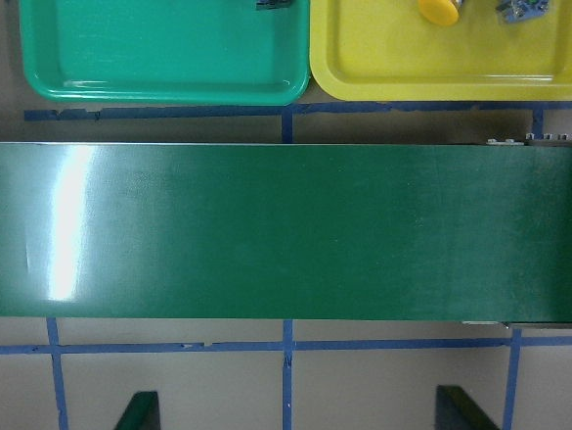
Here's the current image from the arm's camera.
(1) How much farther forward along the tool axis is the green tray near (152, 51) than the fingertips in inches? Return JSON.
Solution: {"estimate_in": 10.8}
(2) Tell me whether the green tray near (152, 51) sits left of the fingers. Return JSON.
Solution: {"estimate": true}
